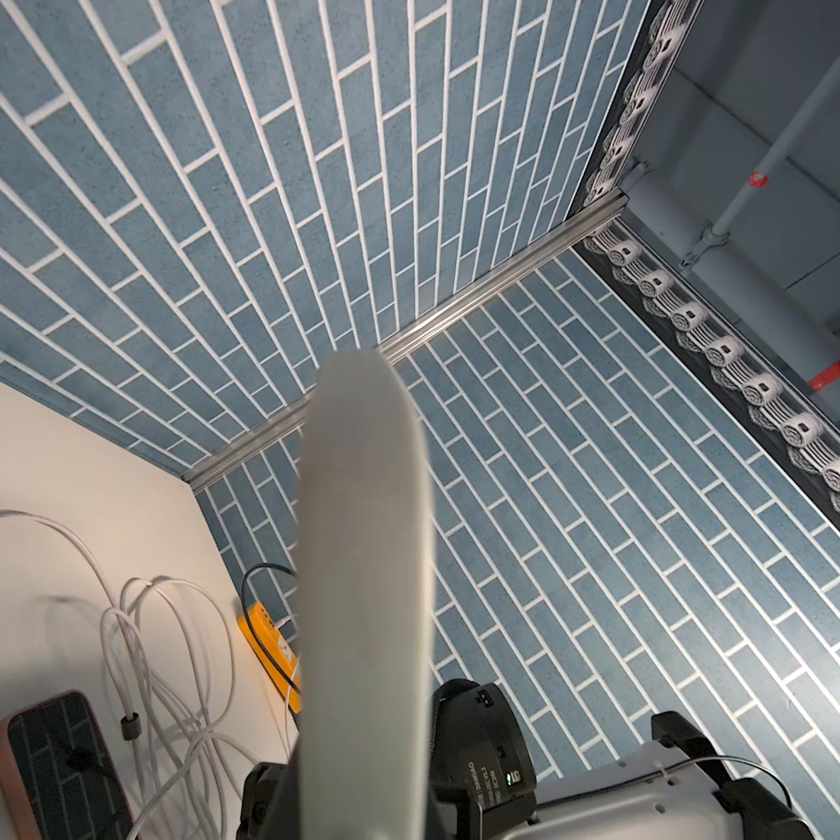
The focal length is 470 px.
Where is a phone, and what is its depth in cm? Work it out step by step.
Position in the image: (49, 749)
Opposite edges: (6, 799), (111, 759)
Apparent span = √((111 − 6)² + (799 − 759)²) = 112 px
Actual span ≈ 6.7 cm
Distance = focal length × actual span / apparent span = 470 × 6.7 / 112 = 28.1 cm
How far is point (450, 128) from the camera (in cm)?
54.3
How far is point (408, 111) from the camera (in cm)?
49.2
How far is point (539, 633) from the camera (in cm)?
71.7
